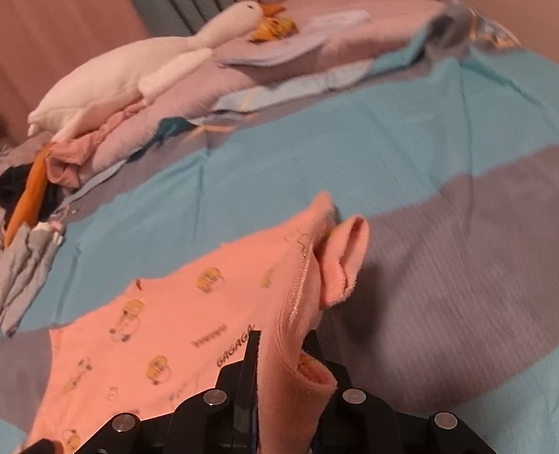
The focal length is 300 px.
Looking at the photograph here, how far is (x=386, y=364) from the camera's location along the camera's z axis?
162mm

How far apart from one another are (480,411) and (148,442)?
0.545ft

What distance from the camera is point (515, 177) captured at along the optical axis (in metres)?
0.21

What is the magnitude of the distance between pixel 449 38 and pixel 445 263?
0.47m

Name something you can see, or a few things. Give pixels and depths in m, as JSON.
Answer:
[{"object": "lilac quilt", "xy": [333, 29], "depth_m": 0.518}, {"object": "orange bill", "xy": [271, 10], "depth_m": 0.888}]

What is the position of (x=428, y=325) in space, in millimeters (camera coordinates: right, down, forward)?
(95, 60, 167)

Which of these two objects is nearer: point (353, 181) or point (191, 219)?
point (353, 181)

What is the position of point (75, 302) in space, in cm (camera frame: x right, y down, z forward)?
(-28.2, 9.4, 33.7)

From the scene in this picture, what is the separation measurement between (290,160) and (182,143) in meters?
0.22

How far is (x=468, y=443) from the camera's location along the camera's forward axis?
49 mm

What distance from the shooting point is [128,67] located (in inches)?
25.73

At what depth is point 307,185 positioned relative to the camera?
309mm

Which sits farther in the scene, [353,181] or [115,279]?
[115,279]

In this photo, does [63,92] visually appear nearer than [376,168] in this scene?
No

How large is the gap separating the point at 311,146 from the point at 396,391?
0.28m

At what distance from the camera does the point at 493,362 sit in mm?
133

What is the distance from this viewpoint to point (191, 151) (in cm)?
44.6

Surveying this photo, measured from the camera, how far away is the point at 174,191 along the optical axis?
1.330ft
